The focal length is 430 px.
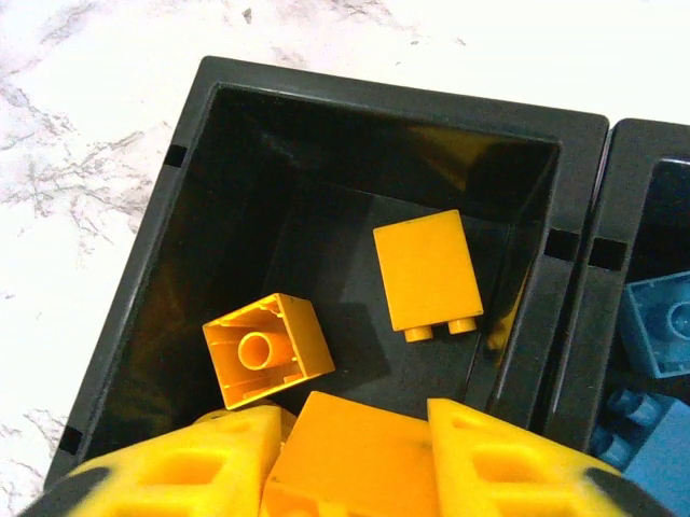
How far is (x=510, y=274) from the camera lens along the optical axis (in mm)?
139

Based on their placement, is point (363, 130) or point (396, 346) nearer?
point (363, 130)

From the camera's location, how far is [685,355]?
13.9 centimetres

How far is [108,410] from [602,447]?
153 millimetres

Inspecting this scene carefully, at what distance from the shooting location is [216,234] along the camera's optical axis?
0.151 metres

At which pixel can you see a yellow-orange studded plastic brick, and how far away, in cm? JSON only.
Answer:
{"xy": [345, 479], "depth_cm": 7.1}

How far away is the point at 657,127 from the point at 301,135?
104mm

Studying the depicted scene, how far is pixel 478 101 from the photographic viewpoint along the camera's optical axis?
0.111 m

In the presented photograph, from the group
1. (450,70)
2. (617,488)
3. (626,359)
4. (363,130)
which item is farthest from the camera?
(450,70)

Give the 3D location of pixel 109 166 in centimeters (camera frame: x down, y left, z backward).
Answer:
(-5.4, 13.2, -23.7)

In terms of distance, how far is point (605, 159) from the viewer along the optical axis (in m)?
0.103

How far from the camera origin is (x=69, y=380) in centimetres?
21.8

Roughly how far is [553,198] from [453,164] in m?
0.040

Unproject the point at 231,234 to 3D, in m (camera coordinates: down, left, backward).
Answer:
(-0.010, 0.043, -0.160)

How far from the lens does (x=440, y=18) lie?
0.672 ft

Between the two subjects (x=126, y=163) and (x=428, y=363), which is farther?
(x=126, y=163)

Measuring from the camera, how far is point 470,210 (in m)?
0.173
